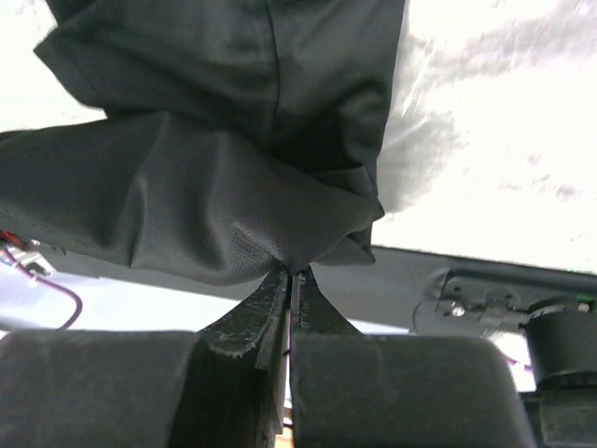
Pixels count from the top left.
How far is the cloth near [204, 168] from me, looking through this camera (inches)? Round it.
roughly 7 in
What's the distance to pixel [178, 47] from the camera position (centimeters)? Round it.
roughly 21 cm
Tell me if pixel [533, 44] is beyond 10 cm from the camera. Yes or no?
yes
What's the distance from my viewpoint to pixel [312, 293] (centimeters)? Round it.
roughly 10 cm
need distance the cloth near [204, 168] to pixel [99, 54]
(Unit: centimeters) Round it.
roughly 11 cm
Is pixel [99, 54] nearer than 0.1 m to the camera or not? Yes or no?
no
